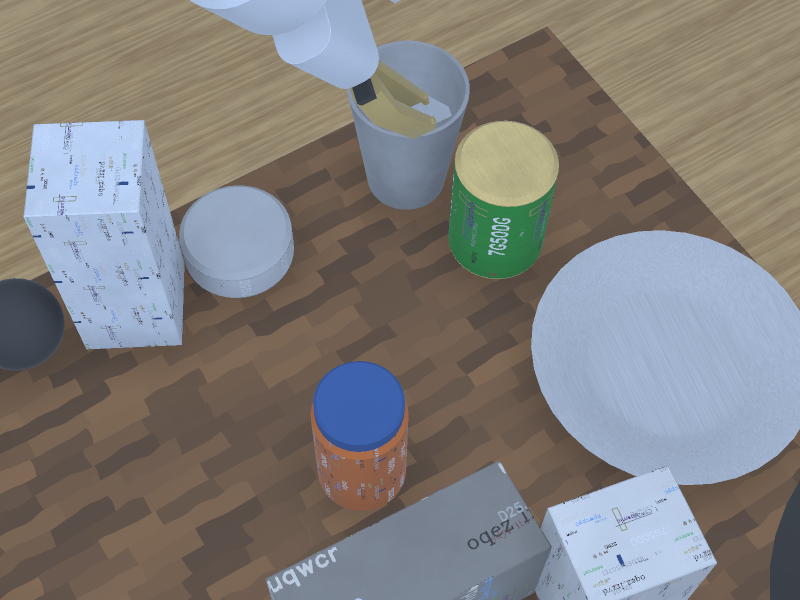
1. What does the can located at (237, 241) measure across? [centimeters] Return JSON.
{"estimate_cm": 8.3}
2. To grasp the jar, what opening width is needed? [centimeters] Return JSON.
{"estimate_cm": 5.9}
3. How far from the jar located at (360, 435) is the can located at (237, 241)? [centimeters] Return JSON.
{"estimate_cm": 23.2}
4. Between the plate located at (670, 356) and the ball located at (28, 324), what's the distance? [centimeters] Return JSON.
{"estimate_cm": 46.5}
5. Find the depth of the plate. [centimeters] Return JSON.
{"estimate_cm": 90.7}
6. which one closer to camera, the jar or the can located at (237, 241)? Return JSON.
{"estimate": "jar"}
